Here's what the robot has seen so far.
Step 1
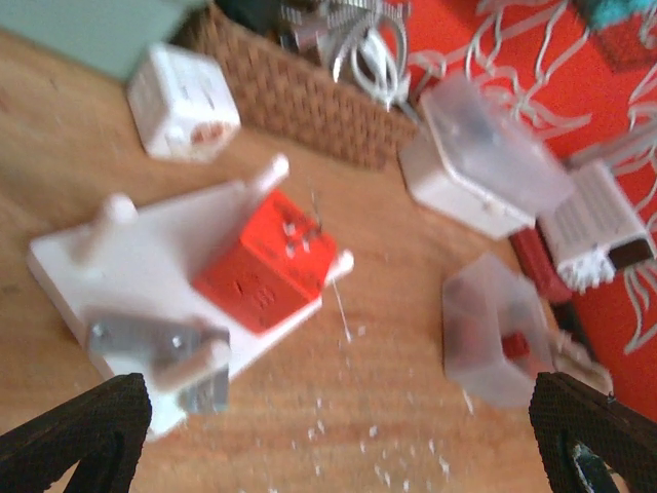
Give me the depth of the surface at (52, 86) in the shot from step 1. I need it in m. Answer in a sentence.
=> The distance from the camera to the surface at (52, 86) in the shot from step 1 comes out to 0.269 m.
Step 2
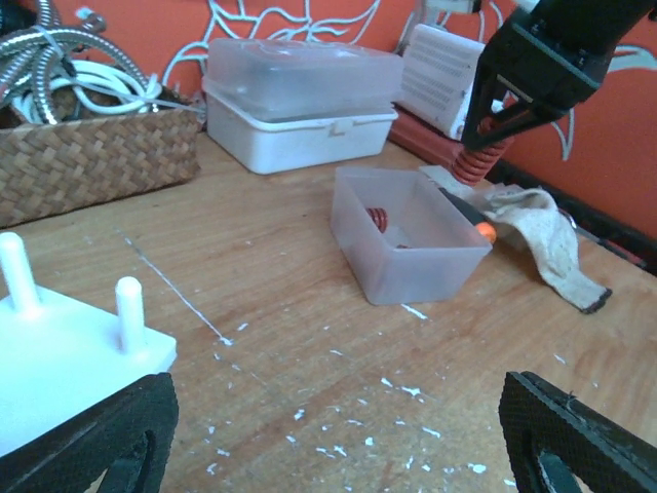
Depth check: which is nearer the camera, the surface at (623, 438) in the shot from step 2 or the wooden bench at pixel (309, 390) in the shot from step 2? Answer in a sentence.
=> Comparing how far the surface at (623, 438) in the shot from step 2 and the wooden bench at pixel (309, 390) in the shot from step 2 are from the camera, the nearer is the surface at (623, 438) in the shot from step 2.
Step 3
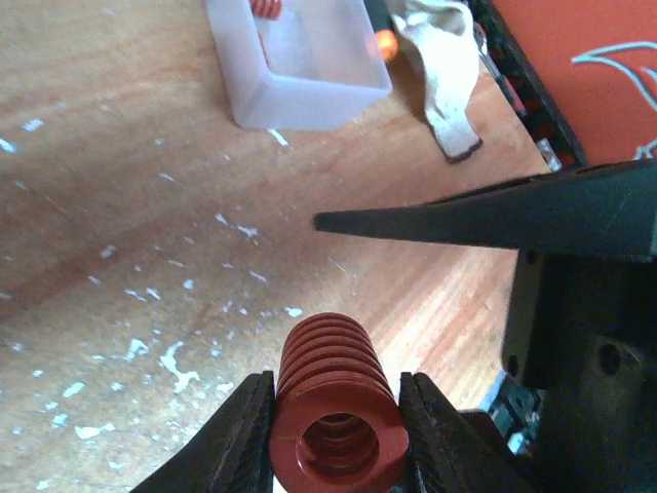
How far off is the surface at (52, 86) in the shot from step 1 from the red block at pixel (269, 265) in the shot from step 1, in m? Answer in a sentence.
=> The distance of the red block at pixel (269, 265) in the shot from step 1 from the surface at (52, 86) in the shot from step 1 is about 0.202 m.
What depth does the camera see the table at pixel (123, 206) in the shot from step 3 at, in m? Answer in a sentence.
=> The distance from the camera to the table at pixel (123, 206) in the shot from step 3 comes out to 0.244 m.
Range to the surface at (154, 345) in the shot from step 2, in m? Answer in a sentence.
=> The estimated depth of the surface at (154, 345) in the shot from step 2 from the camera is 0.267 m.
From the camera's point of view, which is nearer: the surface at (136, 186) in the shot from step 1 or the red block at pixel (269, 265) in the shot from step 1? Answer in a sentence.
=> Between the surface at (136, 186) in the shot from step 1 and the red block at pixel (269, 265) in the shot from step 1, the one that comes first in depth is the red block at pixel (269, 265) in the shot from step 1.
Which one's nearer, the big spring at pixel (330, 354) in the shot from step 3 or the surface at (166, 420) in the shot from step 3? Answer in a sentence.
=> Comparing how far the big spring at pixel (330, 354) in the shot from step 3 and the surface at (166, 420) in the shot from step 3 are from the camera, the nearer is the big spring at pixel (330, 354) in the shot from step 3.
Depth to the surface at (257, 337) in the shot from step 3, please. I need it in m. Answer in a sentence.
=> The z-distance from the camera to the surface at (257, 337) in the shot from step 3 is 0.266 m.
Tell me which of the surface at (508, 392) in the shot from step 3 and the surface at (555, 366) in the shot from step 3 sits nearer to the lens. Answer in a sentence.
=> Of the surface at (508, 392) in the shot from step 3 and the surface at (555, 366) in the shot from step 3, nearest the camera position is the surface at (555, 366) in the shot from step 3.
